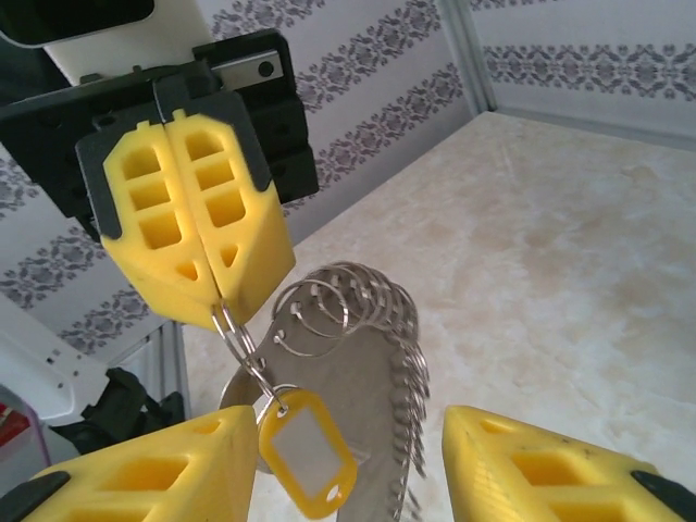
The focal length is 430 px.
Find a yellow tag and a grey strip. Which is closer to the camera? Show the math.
Yellow tag: at (302, 448), depth ≈ 12.1 cm
Grey strip: at (385, 40), depth ≈ 75.1 cm
Compare the depths: 12.1 < 75.1
Closer: yellow tag
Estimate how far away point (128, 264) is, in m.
0.115
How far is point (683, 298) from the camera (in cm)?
38.6
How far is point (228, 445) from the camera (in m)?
0.075
